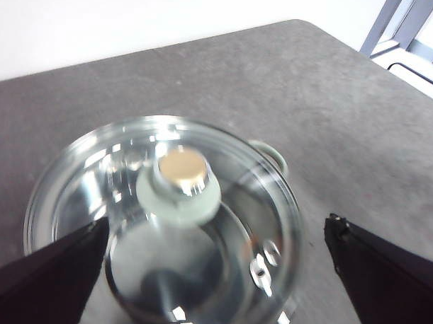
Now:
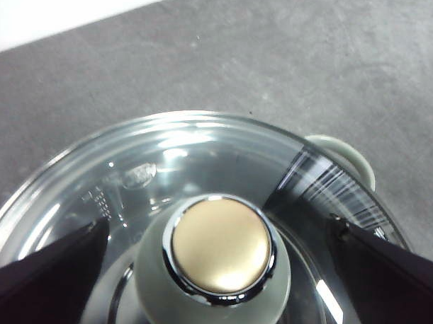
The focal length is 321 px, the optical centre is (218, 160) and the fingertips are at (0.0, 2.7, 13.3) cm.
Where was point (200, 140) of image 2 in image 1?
[177, 137]
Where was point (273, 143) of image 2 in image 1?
[226, 142]
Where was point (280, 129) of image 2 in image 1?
[230, 134]
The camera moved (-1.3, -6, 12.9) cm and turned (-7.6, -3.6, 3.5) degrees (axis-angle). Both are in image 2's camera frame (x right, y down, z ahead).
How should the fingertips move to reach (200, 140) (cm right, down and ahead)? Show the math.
Match in image 1: (177, 137)
Lens distortion: small
Corrected for the turn = (177, 137) rotated by (7.6, 3.6, -3.5) degrees = (194, 96)
Disparity in y = 96 - 140 = -44 px
Pixels from centre = 96 - 160 = -64 px
Depth = (focal length · move down - pixels from centre · move ahead) / disparity = (321 · (-6) - (-64) · 12.9) / (-44) = (-1926 - (-825.6)) / (-44) = -1100.4 / (-44) = 25.0 cm
Right of the camera = (x - centre x) · depth / focal length = (200 - 218) · 25.0 / 321 = -1.4 cm
Down from the camera = (y - centre y) · depth / focal length = (140 - 160) · 25.0 / 321 = -1.6 cm
Offset = (right, down, depth) - fingertips = (-1.4, -1.6, 25.0) - (0.0, 2.7, 13.3) = (-1.4, -4.3, 11.7) cm
Between the fingers? no
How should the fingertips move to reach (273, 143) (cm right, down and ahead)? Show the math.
Match in image 1: (226, 142)
Lens distortion: small
Corrected for the turn = (226, 142) rotated by (7.6, 3.6, -3.5) degrees = (244, 97)
Disparity in y = 97 - 143 = -46 px
Pixels from centre = 97 - 160 = -63 px
Depth = (focal length · move down - pixels from centre · move ahead) / disparity = (321 · (-6) - (-63) · 12.9) / (-46) = (-1926 - (-812.7)) / (-46) = -1113.3 / (-46) = 24.2 cm
Right of the camera = (x - centre x) · depth / focal length = (273 - 218) · 24.2 / 321 = 4.1 cm
Down from the camera = (y - centre y) · depth / focal length = (143 - 160) · 24.2 / 321 = -1.3 cm
Offset = (right, down, depth) - fingertips = (4.1, -1.3, 24.2) - (0.0, 2.7, 13.3) = (4.1, -4.0, 10.9) cm
Between the fingers? no
